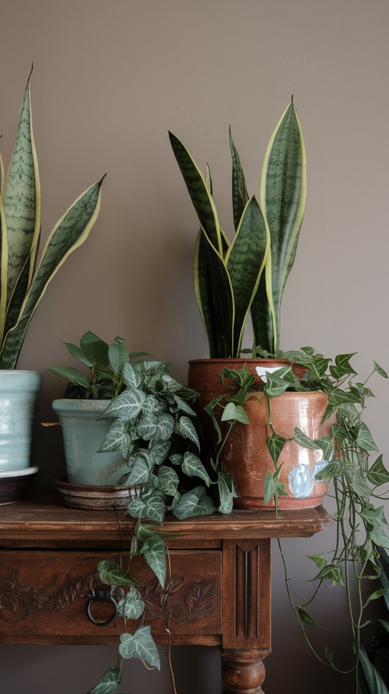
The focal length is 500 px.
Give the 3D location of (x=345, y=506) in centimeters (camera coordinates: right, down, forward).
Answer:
(28, 30, 94)

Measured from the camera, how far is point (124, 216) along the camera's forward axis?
3.29 ft

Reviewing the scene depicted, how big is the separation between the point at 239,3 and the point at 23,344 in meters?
0.81

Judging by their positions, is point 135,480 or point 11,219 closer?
point 135,480

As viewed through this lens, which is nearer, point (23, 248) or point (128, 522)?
point (128, 522)

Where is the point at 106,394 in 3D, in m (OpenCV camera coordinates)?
(-0.13, 0.07, 0.77)

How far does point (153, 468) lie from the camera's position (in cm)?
69

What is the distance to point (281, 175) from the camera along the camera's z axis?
830 mm

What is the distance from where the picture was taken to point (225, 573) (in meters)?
0.67

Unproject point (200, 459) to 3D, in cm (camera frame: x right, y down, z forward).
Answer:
(1, 18, 80)

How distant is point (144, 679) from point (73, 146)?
1.05m

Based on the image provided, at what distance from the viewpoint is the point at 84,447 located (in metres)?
0.71

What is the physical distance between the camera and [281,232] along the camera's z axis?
831 millimetres

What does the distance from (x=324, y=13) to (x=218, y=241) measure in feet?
1.95

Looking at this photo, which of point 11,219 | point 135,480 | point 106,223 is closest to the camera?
point 135,480

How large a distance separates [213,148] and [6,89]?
44 centimetres

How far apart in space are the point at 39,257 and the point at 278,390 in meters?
0.56

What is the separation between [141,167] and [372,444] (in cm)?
68

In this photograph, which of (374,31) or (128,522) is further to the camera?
(374,31)

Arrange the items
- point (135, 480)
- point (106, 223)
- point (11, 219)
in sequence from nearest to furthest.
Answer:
1. point (135, 480)
2. point (11, 219)
3. point (106, 223)

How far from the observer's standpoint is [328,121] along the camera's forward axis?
101cm

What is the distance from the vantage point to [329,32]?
1014 mm

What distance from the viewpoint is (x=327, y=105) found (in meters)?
1.01
